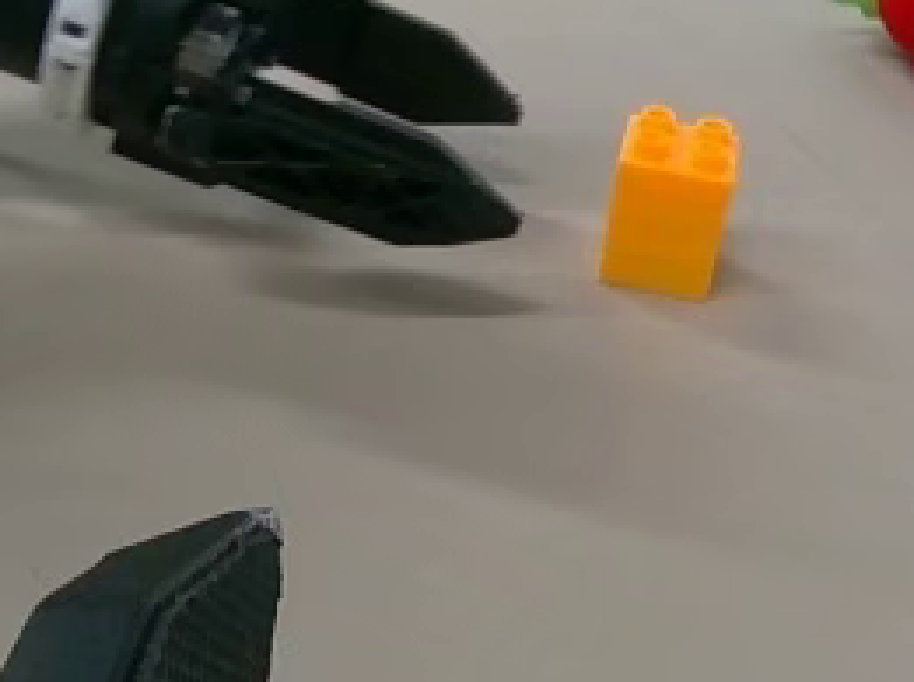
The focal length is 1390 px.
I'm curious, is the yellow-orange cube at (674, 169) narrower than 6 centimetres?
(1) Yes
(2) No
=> 1
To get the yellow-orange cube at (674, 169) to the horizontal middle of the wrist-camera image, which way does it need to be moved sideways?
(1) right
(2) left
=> 2
